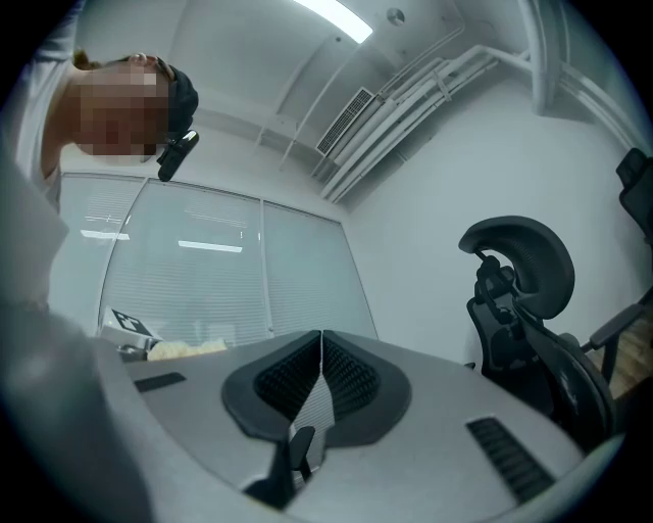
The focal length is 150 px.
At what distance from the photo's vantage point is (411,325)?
1347 millimetres

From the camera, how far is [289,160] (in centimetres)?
207.6

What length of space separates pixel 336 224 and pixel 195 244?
62.11 inches

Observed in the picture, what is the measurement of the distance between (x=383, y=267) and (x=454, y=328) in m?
0.970

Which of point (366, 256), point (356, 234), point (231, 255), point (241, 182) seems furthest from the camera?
point (356, 234)

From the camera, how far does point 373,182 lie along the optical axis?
2028 mm

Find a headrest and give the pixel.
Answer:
[514,251]

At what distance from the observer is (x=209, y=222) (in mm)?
1014

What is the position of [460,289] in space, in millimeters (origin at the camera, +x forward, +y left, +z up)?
(1070, -1158, -260)

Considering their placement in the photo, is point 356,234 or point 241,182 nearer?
point 241,182

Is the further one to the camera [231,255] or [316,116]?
[316,116]

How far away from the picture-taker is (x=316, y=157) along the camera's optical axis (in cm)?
221.9

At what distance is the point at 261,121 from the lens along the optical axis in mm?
1437

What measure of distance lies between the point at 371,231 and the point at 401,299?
0.931 metres

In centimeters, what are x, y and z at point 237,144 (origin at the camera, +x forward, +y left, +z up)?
(159.2, 117.8, 152.0)

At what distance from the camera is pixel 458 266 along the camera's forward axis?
1.113 m

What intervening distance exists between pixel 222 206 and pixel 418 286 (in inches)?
76.61

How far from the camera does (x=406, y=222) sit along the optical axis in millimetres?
1579
